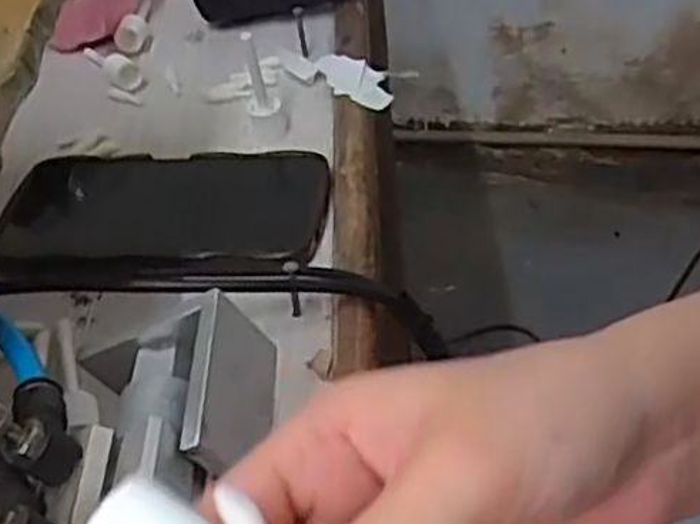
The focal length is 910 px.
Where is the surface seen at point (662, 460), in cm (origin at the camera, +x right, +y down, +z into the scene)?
(7.6, 4.8, 22.1)

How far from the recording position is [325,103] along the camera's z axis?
1.757 feet

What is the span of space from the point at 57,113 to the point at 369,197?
0.221 metres

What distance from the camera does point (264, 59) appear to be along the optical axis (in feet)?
1.862

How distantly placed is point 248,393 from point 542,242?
1.263 meters

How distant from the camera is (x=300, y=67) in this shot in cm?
56.7

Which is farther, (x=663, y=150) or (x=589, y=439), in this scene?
(x=663, y=150)

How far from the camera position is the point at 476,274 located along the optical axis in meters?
1.465

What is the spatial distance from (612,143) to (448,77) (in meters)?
0.303

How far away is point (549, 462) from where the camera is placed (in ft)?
0.627

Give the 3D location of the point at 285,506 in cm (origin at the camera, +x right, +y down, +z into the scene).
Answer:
(-1.4, 5.5, 20.6)

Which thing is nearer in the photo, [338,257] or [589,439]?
[589,439]

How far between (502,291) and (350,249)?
1.086 meters

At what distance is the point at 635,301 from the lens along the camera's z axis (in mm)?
1563

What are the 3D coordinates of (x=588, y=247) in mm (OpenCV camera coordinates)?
(399, -25, 1520)

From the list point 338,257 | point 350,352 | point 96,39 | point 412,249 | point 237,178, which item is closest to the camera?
point 350,352

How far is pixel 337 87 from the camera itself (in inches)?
21.18

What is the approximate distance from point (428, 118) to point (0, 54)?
4.427 ft

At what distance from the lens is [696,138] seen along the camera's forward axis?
4.816ft

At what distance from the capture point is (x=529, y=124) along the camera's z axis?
1.563 meters

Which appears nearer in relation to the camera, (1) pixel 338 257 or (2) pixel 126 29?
(1) pixel 338 257

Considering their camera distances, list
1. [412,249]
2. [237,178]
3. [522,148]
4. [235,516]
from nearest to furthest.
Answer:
1. [235,516]
2. [237,178]
3. [412,249]
4. [522,148]

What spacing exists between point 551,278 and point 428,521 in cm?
136.1
